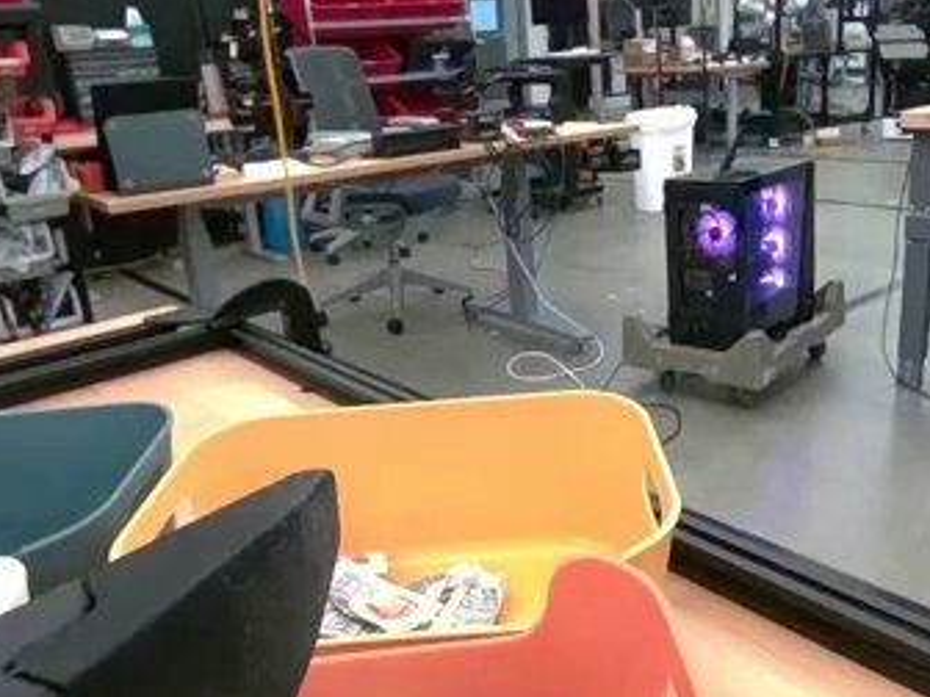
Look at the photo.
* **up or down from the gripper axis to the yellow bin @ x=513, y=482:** down
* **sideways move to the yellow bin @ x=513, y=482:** 3.1 cm left
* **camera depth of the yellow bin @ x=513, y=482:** 44.4 cm
